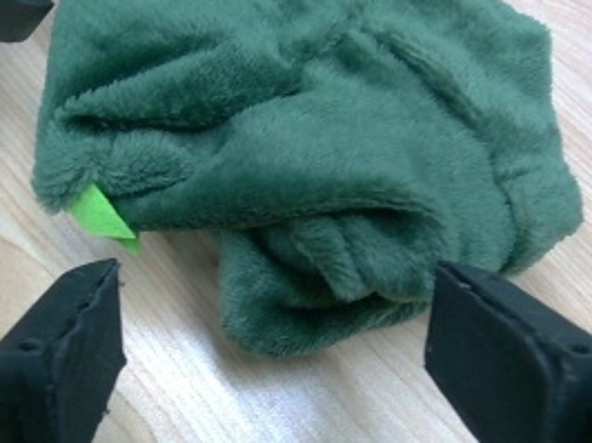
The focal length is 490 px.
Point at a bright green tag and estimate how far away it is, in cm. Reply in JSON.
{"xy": [101, 217], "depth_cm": 12.1}
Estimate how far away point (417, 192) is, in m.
0.104
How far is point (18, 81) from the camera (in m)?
0.190
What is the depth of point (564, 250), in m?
0.164
